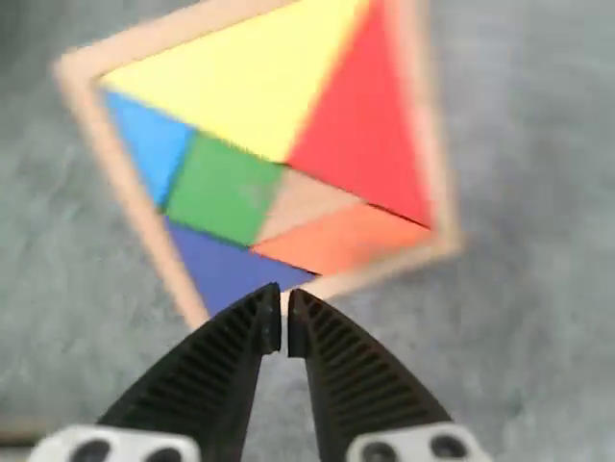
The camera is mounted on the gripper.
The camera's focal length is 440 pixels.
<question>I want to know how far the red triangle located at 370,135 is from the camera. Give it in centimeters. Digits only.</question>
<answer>16.4</answer>
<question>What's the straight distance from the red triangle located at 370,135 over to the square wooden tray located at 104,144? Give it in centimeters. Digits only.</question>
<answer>9.9</answer>
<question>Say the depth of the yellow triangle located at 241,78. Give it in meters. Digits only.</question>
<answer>0.158</answer>
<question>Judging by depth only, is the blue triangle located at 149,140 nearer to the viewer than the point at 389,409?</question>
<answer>no</answer>
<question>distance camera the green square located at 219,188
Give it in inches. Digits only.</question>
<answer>6.7</answer>
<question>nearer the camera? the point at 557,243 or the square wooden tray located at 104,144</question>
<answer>square wooden tray located at 104,144</answer>
